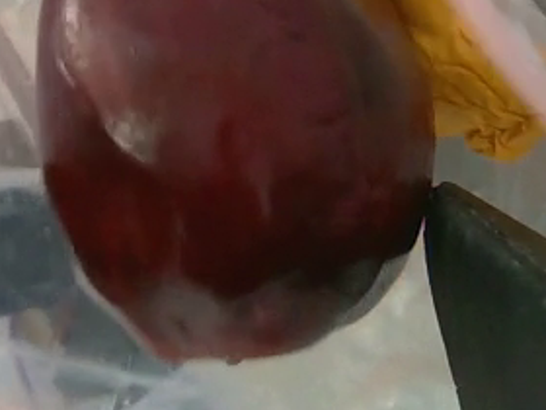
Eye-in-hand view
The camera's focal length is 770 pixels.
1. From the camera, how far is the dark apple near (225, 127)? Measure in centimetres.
11.6 centimetres.
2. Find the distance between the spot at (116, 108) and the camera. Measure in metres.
0.117 metres.
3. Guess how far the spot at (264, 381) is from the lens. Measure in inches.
15.3 inches.
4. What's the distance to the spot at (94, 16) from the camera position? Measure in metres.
0.118 metres.
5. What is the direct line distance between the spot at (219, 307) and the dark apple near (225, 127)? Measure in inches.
1.1 inches.
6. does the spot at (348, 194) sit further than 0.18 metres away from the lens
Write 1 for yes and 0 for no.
0
